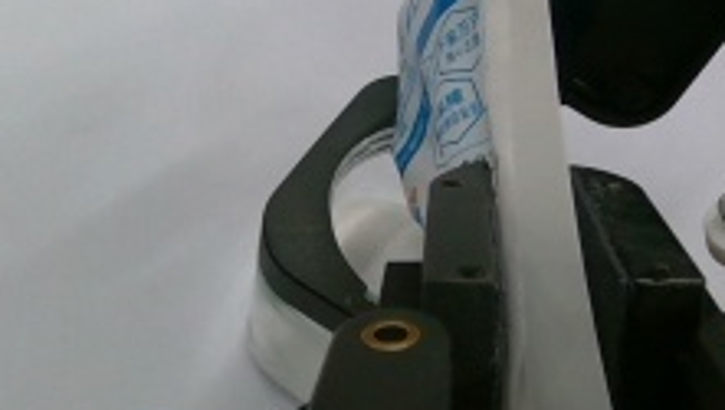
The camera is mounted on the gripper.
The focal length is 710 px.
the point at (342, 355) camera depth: 7cm.
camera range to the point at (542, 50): 11cm.
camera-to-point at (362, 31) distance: 32cm.
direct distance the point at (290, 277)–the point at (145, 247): 10cm.
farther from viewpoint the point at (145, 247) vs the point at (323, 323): The point at (145, 247).
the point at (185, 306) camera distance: 24cm.
